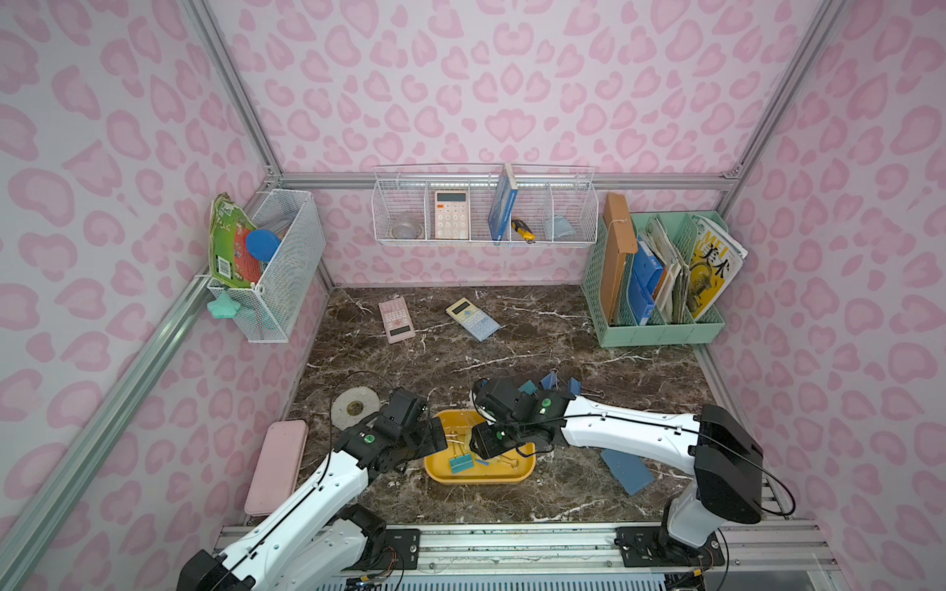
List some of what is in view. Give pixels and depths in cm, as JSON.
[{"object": "blue round disc", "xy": [261, 243], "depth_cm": 77.3}, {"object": "blue folder in organizer", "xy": [645, 271], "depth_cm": 98.9}, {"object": "yellow magazine", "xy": [717, 260], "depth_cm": 99.3}, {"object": "blue book in basket", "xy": [502, 208], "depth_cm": 90.5}, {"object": "white tape roll", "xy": [351, 406], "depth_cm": 95.4}, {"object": "white wire side basket", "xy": [269, 311], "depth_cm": 74.4}]
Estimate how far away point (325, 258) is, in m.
1.196
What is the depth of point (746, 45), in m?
0.765
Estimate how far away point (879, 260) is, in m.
0.654
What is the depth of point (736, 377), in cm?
102.0
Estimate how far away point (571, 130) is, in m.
0.904
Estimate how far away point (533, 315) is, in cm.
114.9
